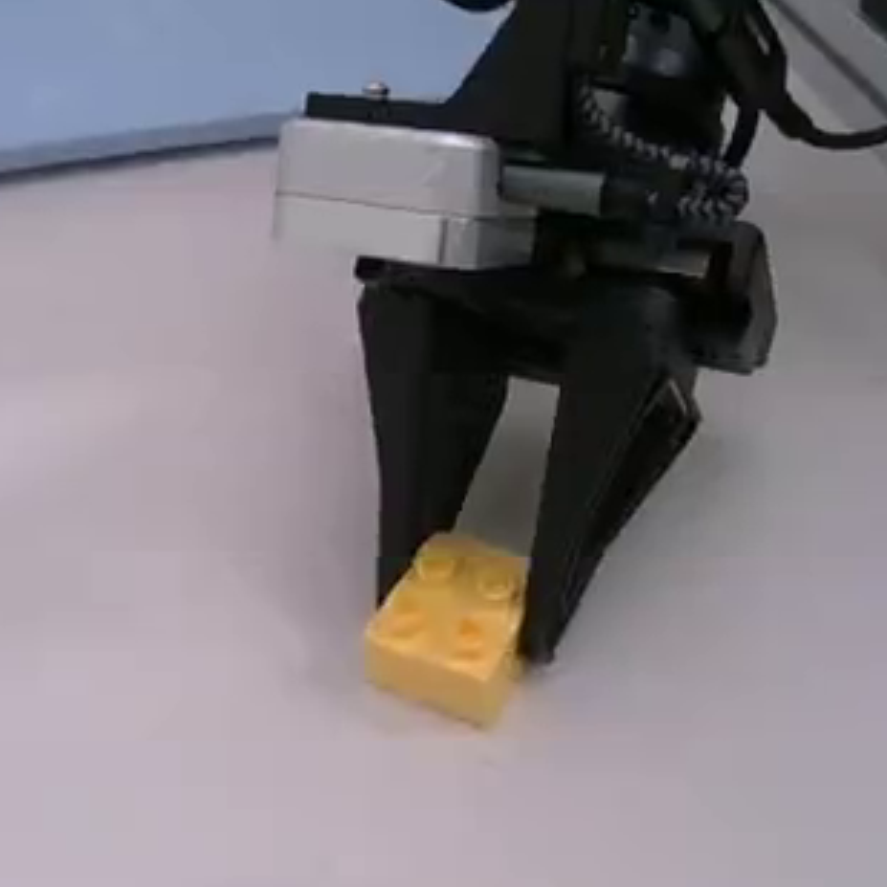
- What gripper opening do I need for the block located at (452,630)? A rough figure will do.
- approx. 0.03 m
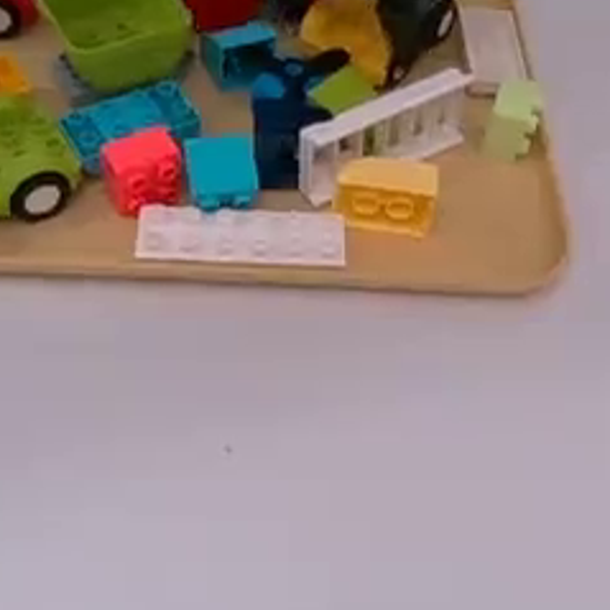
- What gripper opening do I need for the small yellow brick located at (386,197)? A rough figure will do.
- approx. 0.05 m
